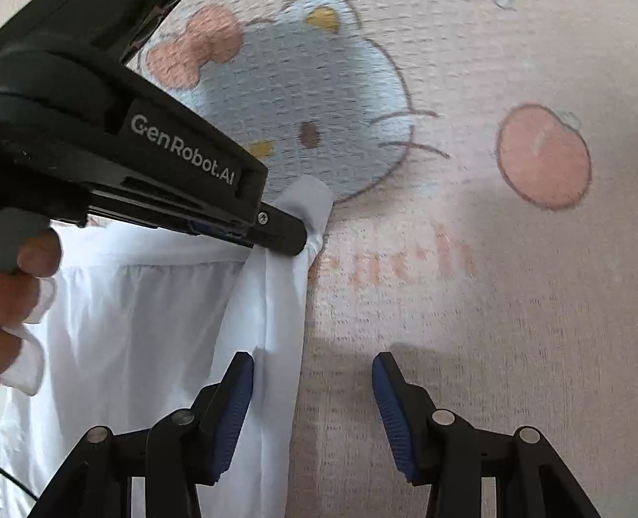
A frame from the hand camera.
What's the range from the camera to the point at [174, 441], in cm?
Approx. 6.0 cm
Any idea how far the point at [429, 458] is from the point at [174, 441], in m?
Approx. 0.067 m
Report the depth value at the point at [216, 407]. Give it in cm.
Approx. 8.0 cm
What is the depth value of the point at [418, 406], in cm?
Approx. 8.2 cm
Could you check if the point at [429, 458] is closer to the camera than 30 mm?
No
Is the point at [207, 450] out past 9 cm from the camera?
No
